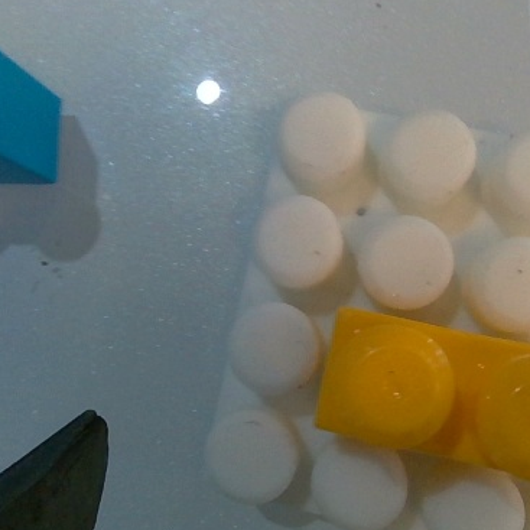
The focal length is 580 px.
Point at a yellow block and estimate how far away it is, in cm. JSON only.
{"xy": [472, 399], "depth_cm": 13.2}
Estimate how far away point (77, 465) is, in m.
0.087
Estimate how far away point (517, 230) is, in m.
0.165
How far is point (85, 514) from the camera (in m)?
0.092
